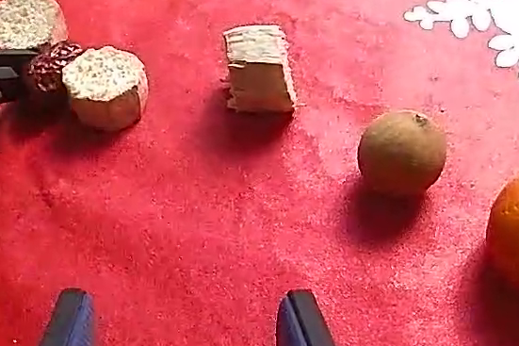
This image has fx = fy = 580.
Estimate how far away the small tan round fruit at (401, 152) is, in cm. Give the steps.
Physical size ≈ 2.3 cm
Edges: (401, 110), (401, 195)
Apparent size = 195 - 110 = 85 px
Distance from the camera = focal length × physical size / apparent size = 580 × 2.3 / 85 = 15.7 cm
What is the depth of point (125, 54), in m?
0.20
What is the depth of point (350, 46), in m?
0.20
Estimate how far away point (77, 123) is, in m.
0.20
